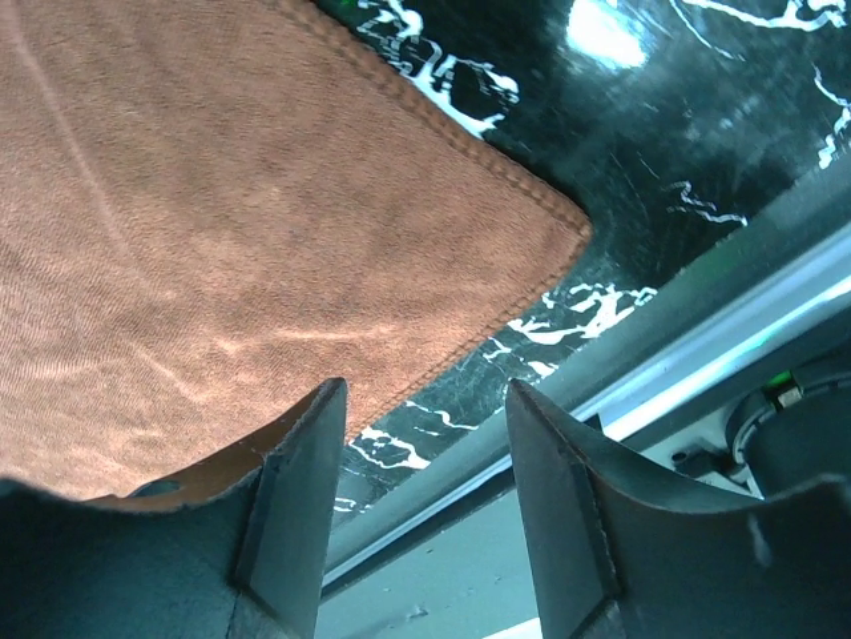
> what's the side-to-side gap from the fingers to the rust-brown towel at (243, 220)
(Unit: cm) Tell me briefly.
5.8 cm left, approximately.
> Camera-to-rust-brown towel range? (Unit: cm) Tell me briefly.
16.7 cm from the camera.
